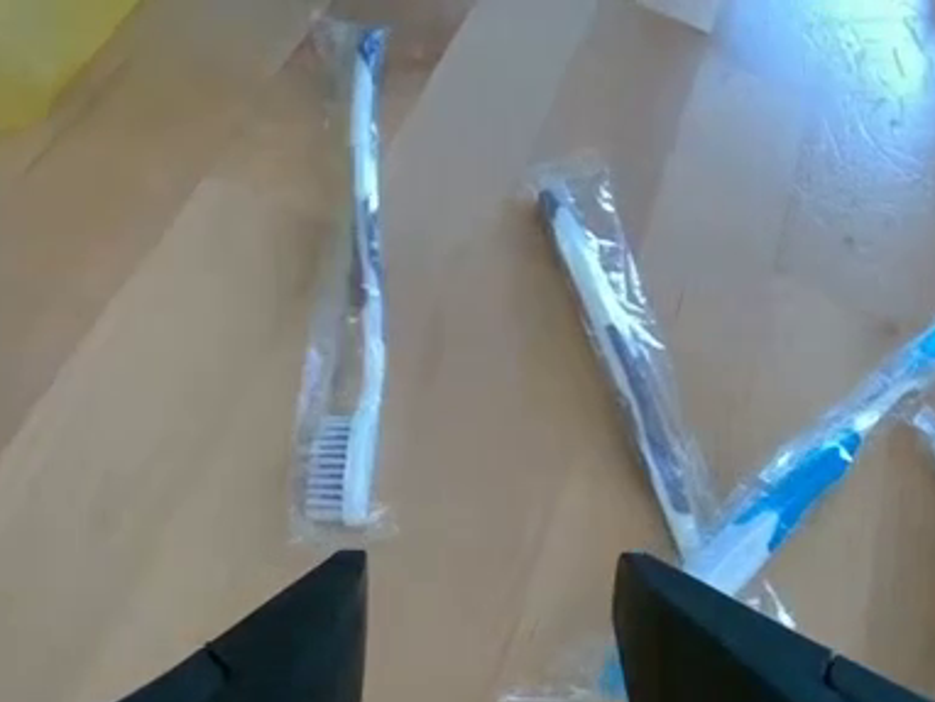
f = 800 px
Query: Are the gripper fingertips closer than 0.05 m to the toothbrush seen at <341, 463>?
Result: No
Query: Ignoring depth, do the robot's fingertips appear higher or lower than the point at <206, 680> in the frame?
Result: Higher
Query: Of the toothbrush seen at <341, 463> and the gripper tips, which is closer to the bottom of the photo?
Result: The gripper tips
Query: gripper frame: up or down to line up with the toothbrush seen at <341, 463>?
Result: Down
